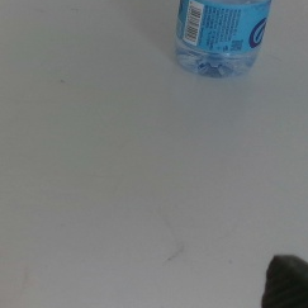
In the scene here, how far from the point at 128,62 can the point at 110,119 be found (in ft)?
0.28

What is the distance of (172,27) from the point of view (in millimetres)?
528

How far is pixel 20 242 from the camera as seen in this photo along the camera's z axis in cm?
30.2

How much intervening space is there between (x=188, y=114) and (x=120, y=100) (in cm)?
4.9

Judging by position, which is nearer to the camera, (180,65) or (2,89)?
(2,89)

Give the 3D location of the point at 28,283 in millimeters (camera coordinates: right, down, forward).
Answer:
(-62, 65, 282)

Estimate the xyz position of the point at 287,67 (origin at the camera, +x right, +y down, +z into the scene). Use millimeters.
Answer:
(106, -70, 487)

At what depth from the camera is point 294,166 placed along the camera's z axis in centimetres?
38.3

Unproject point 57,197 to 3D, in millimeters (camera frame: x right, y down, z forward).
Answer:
(-56, 26, 334)

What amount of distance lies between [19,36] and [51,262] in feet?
0.84

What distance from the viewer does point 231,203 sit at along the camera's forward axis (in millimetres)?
348

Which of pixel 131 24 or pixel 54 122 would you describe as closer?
pixel 54 122

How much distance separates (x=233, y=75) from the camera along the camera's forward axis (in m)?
0.46

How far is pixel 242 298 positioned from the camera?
293 mm

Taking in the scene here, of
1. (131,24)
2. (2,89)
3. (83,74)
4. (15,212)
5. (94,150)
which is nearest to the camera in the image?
(15,212)

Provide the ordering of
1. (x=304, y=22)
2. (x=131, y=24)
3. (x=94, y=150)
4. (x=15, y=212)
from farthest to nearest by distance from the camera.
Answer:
1. (x=304, y=22)
2. (x=131, y=24)
3. (x=94, y=150)
4. (x=15, y=212)

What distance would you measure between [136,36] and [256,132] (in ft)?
0.52

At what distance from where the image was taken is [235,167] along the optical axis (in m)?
0.38

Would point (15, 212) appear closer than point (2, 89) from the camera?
Yes

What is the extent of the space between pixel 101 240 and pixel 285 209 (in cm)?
11.0

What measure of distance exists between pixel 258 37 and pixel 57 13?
19.1 centimetres

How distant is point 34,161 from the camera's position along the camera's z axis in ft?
1.17

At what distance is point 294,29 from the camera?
54.7cm
